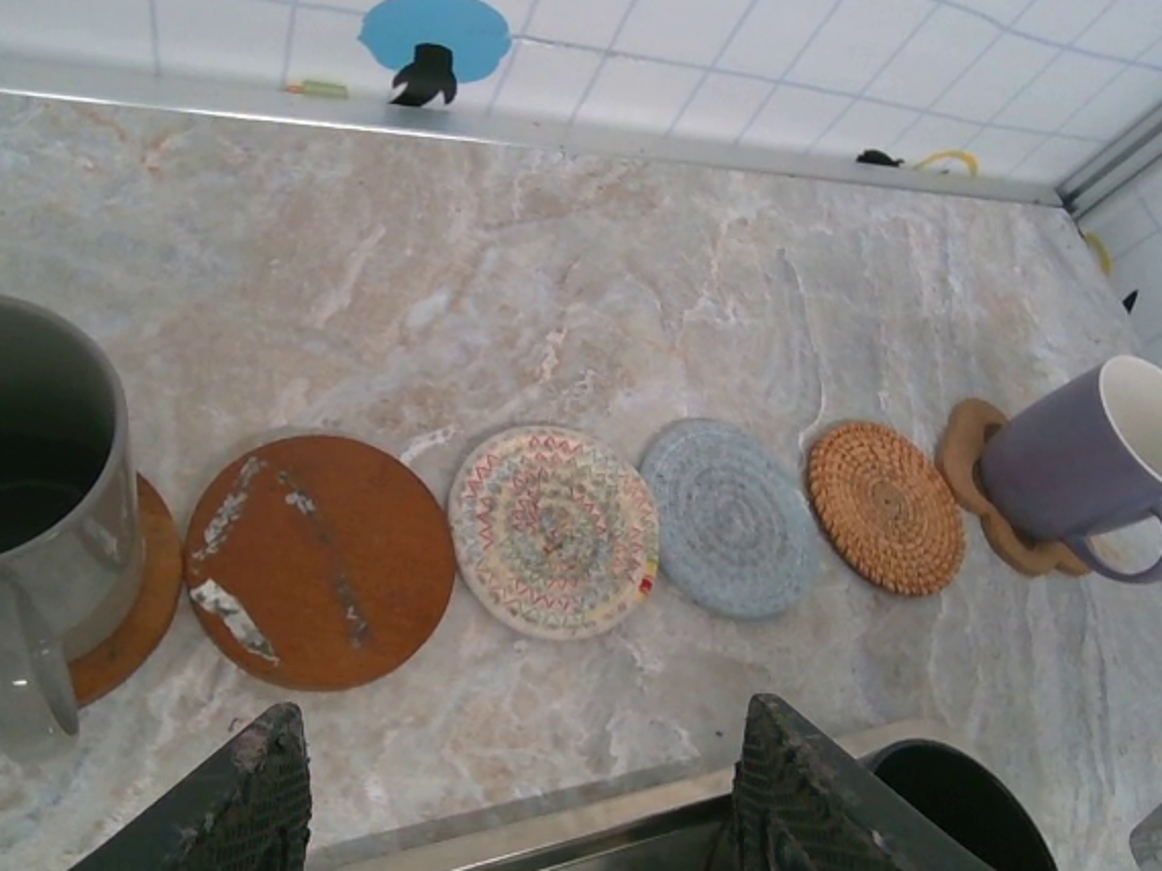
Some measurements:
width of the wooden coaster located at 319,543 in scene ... 10.7 centimeters
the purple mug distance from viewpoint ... 43.3 centimeters
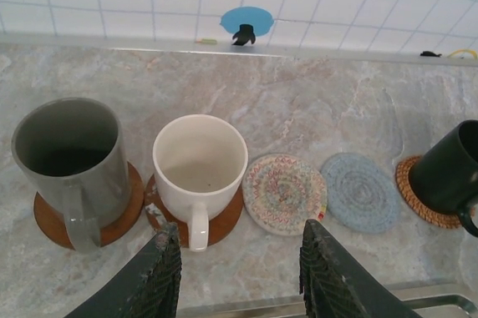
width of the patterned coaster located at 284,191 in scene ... 10.1 centimeters
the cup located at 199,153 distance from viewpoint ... 34.0 centimeters
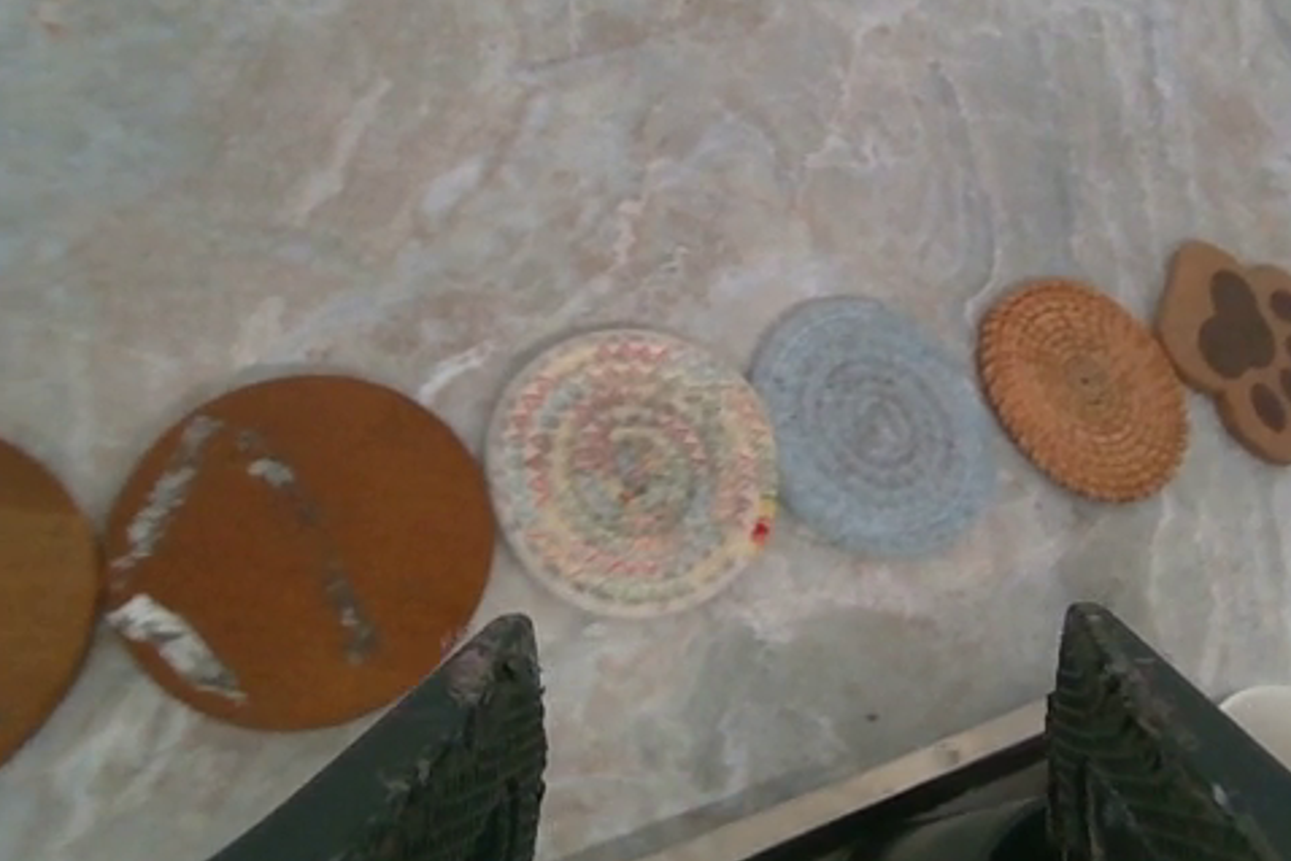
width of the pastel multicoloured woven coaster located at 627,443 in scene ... 10.0 centimeters
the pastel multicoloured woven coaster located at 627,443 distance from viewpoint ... 37.7 centimeters
